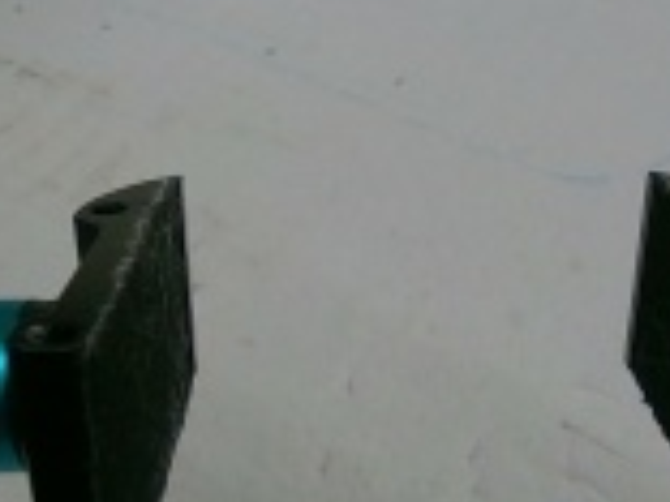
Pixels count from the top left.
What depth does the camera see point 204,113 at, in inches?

9.6 inches.

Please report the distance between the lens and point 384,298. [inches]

7.9 inches.

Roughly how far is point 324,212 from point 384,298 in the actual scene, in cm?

2.9 centimetres.

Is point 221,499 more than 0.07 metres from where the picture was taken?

Yes.

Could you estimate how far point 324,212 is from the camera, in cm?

21.9 centimetres.

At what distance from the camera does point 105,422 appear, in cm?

8.3 centimetres.

